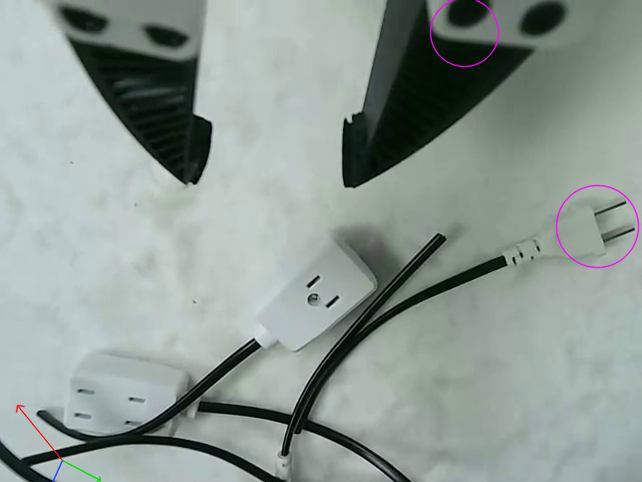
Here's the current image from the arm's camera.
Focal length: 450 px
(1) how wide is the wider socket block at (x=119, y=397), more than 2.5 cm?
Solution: Yes.
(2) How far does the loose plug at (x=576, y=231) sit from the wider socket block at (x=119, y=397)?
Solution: Approximately 20.8 cm.
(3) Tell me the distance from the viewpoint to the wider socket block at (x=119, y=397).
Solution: Roughly 19.7 cm from the viewpoint.
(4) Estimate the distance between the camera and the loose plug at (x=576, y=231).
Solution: 19.3 cm from the camera.
